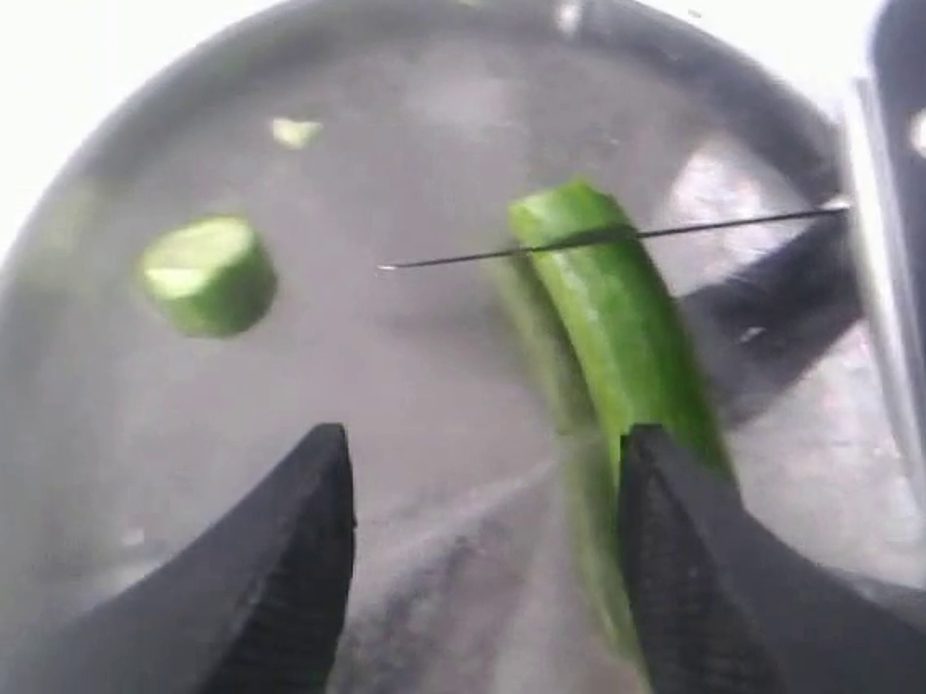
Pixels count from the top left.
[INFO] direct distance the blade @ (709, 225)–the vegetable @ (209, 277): 13 centimetres.
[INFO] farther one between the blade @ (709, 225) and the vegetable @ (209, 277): The blade.
